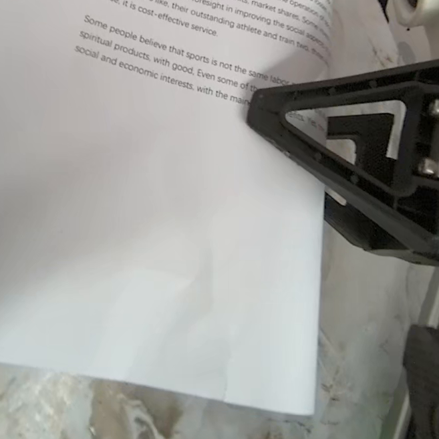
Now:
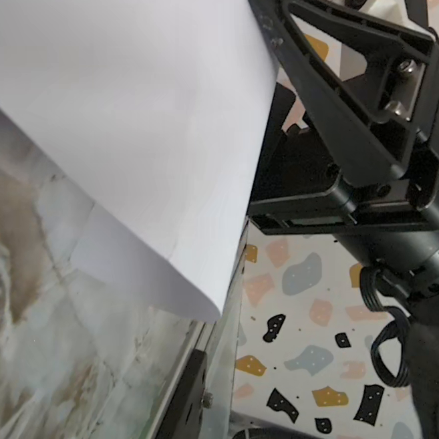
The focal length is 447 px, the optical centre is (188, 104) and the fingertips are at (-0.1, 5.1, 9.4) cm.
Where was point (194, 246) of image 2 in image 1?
[247, 379]
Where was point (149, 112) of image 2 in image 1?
[163, 297]
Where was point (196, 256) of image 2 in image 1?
[252, 386]
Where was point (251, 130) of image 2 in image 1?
[293, 244]
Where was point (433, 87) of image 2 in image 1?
out of view
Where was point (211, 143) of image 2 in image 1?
[242, 284]
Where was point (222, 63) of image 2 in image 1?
[239, 201]
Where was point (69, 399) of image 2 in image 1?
out of view
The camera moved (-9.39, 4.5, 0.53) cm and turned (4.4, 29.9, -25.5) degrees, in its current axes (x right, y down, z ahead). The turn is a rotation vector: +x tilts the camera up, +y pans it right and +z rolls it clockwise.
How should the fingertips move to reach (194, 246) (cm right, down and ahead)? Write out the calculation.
Same point in image 1: (247, 379)
Lens distortion: small
Corrected for the turn = (247, 379) rotated by (-4.4, -29.9, 25.5) degrees = (-161, 417)
Disparity in x = -161 - 194 = -355 px
Pixels from centre = -161 - 188 = -349 px
Depth = (focal length * move right - pixels from centre * move ahead) / disparity = (447 * (-9.39) - (-349) * 0.53) / (-355) = (-4197.33 - (-184.97)) / (-355) = -4012.36 / (-355) = 11.3 cm
Right of the camera: about 0.2 cm
Down from the camera: about 3.4 cm
From the fingertips = (right, down, depth) - fingertips = (0.2, 3.4, 11.3) - (-0.1, 5.1, 9.4) = (0.3, -1.7, 1.9) cm
Between the fingers? no
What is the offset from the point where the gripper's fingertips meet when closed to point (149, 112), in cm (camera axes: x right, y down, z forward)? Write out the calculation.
Same point in image 1: (163, 297)
Lens distortion: small
Corrected for the turn = (163, 297) rotated by (-4.4, -29.9, 25.5) degrees = (-229, 295)
Disparity in x = -229 - 149 = -378 px
Pixels from centre = -229 - 188 = -417 px
Depth = (focal length * move right - pixels from centre * move ahead) / disparity = (447 * (-9.39) - (-417) * 0.53) / (-378) = (-4197.33 - (-221.01)) / (-378) = -3976.32 / (-378) = 10.5 cm
Right of the camera = (x - centre x) * depth / focal length = (149 - 188) * 10.5 / 447 = -0.9 cm
Down from the camera = (y - centre y) * depth / focal length = (112 - 104) * 10.5 / 447 = 0.2 cm
From the fingertips = (right, down, depth) - fingertips = (-0.9, 0.2, 10.5) - (-0.1, 5.1, 9.4) = (-0.8, -4.9, 1.1) cm
Between the fingers? no
